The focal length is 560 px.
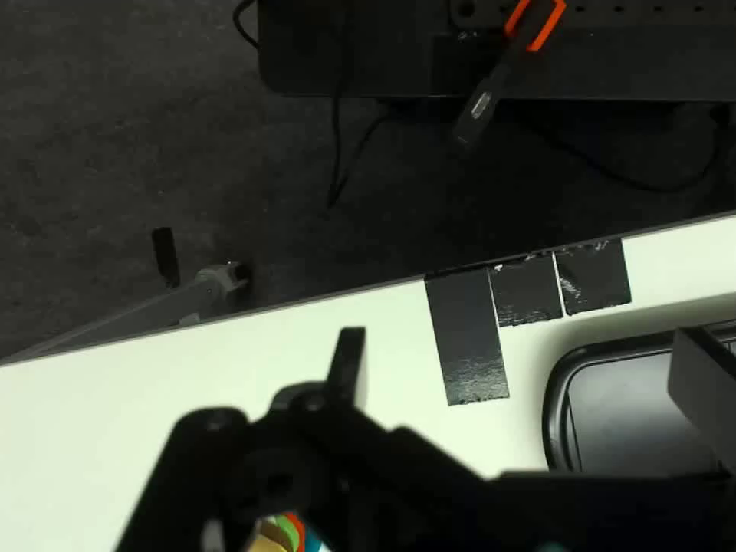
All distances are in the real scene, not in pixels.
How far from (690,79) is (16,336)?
167.6 cm

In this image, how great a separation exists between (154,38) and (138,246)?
503 millimetres

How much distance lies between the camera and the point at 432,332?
45.6cm

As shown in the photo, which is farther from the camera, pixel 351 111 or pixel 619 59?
pixel 351 111

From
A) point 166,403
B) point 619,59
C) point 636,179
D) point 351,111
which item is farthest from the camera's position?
point 351,111

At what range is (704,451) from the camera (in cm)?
42.7

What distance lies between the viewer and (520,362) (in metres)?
0.447

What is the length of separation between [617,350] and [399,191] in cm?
95.0

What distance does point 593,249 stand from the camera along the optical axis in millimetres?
425

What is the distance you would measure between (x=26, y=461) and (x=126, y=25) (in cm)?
116.5

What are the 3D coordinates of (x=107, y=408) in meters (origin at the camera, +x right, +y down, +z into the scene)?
(-0.231, 0.118, 0.520)

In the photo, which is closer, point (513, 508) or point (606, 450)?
point (513, 508)

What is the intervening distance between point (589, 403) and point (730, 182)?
0.994m

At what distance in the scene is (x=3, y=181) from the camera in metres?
1.508

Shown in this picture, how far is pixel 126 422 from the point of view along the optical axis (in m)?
0.519

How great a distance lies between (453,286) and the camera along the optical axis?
0.448 m

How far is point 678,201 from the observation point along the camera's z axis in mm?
1196

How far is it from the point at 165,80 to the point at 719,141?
49.77 inches

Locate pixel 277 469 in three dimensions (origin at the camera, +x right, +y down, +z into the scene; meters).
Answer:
(-0.018, 0.039, 0.115)

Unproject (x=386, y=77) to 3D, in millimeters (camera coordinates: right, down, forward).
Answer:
(17, -180, 509)

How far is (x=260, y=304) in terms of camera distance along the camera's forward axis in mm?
1423

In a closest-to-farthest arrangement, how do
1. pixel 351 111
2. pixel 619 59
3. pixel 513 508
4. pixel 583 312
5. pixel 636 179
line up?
1. pixel 513 508
2. pixel 583 312
3. pixel 619 59
4. pixel 636 179
5. pixel 351 111

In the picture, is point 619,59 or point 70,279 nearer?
point 619,59
